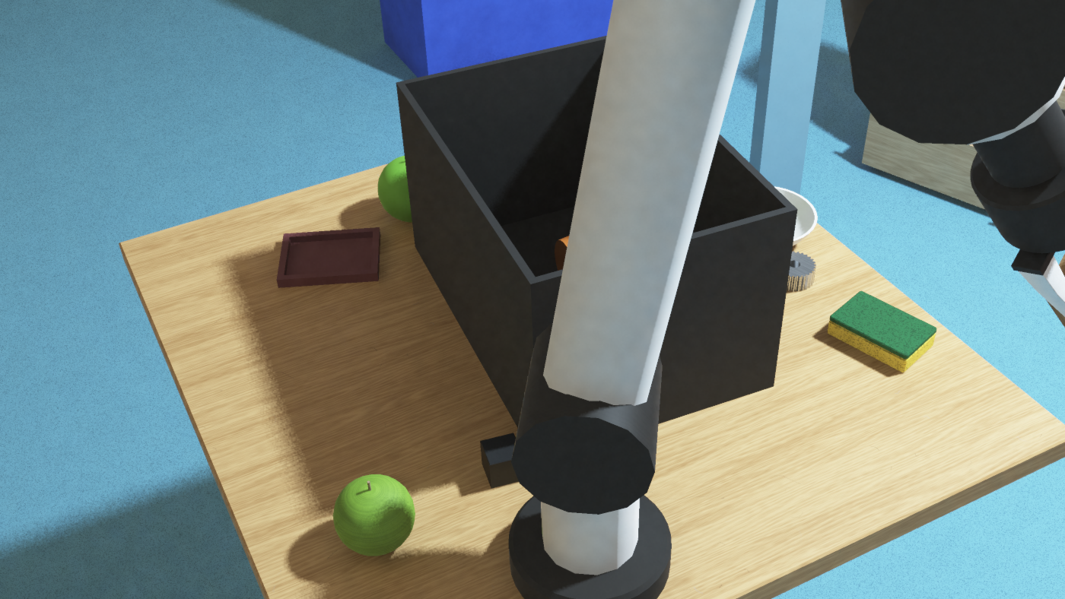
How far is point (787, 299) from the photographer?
4.335ft

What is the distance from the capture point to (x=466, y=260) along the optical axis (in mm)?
1193

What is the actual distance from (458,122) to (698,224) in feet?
0.957

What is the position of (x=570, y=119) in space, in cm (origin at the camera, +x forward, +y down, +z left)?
(138.6, -20.9, -4.4)

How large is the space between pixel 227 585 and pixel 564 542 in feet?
3.849

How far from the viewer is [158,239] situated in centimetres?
144.5

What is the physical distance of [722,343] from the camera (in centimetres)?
114.4

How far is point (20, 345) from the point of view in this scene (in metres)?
2.479

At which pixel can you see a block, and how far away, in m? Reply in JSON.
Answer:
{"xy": [498, 460], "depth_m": 1.103}

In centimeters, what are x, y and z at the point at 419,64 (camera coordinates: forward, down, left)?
(324.8, -64.0, 30.7)

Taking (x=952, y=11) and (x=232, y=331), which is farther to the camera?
(x=232, y=331)

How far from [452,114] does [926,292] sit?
1526mm

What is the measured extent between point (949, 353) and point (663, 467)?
345 millimetres

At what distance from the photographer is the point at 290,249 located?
1.415 m

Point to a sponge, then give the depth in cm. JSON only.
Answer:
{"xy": [882, 331], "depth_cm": 123.8}

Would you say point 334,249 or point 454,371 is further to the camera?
point 334,249

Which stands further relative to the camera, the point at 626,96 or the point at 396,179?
the point at 396,179

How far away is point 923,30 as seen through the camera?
582 millimetres

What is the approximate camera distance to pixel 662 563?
1.005 metres
